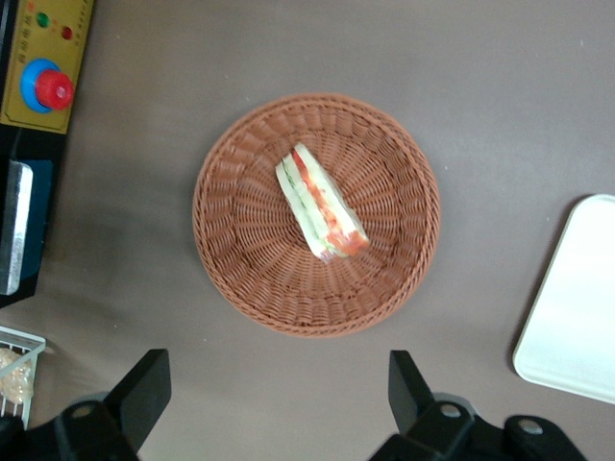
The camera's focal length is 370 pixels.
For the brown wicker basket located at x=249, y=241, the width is 29.3 centimetres.
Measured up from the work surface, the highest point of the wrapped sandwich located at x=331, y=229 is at 12.8 centimetres.
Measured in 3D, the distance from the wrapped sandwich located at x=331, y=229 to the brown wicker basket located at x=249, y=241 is 16.2 centimetres.
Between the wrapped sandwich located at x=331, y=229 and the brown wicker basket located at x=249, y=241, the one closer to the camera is the wrapped sandwich.
